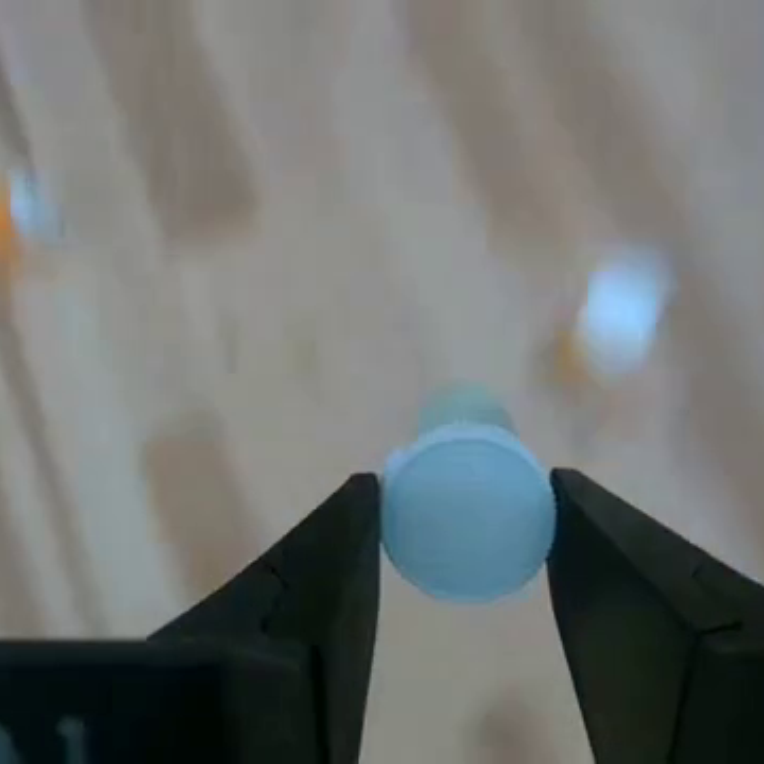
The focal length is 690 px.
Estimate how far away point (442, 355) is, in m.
0.295
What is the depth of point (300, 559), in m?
0.074
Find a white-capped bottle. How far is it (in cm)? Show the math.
Location: (465, 510)
Edge pixels: (383, 494), (552, 494)
Size in the image = 552 - 383 = 169 px
Actual size ~ 2.3 cm
Depth = focal length * actual size / size in the image = 690 * 2.3 / 169 = 9.4 cm
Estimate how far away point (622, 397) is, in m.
0.288
